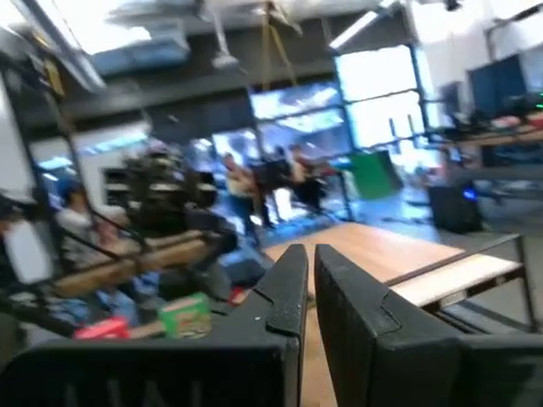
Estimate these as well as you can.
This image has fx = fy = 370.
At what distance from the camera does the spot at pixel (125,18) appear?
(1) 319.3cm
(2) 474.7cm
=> (1) 319.3cm
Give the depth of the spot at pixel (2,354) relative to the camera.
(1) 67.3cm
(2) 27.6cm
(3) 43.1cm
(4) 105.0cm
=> (1) 67.3cm
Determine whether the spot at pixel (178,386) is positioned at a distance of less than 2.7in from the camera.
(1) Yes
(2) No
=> (1) Yes
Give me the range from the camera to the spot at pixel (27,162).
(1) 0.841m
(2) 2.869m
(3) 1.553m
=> (2) 2.869m
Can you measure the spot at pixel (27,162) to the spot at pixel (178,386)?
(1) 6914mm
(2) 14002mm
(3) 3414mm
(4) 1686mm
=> (3) 3414mm
